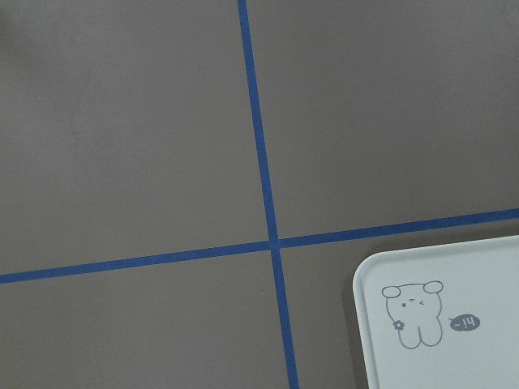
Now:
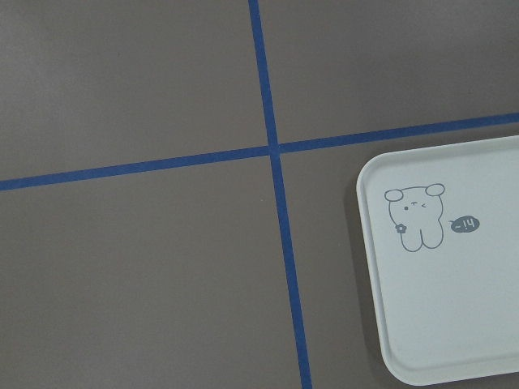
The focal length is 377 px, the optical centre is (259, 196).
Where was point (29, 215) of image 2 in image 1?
[54, 303]
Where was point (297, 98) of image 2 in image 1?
[296, 195]
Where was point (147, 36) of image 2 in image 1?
[159, 139]
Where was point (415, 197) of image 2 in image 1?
[413, 294]
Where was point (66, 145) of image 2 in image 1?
[87, 239]
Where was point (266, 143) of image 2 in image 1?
[267, 238]
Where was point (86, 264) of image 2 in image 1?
[102, 350]
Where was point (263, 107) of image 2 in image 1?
[264, 204]
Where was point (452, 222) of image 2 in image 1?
[451, 320]
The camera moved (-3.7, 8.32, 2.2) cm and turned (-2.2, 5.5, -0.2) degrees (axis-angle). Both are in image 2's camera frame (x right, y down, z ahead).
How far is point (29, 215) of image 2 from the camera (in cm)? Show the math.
Match in image 1: (54, 303)
Lens distortion: small
With the camera's turn undone = (54, 303) rotated by (2.2, -5.5, 0.2) degrees = (6, 293)
Parallax in y = 293 - 215 = 78 px
Pixels from centre = 293 - 196 = 97 px
Depth = (focal length × move down - pixels from centre × move ahead) / parallax = (377 × 8.32 - 97 × 2.2) / 78 = (3136.64 - 213.4) / 78 = 2923.24 / 78 = 37.5 cm
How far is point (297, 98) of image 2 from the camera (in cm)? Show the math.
Match in image 1: (296, 195)
Lens distortion: small
With the camera's turn undone = (296, 195) rotated by (2.2, -5.5, 0.2) degrees = (260, 181)
Parallax in y = 181 - 98 = 83 px
Pixels from centre = 181 - 196 = -15 px
Depth = (focal length × move down - pixels from centre × move ahead) / parallax = (377 × 8.32 - (-15) × 2.2) / 83 = (3136.64 - (-33)) / 83 = 3169.64 / 83 = 38.2 cm
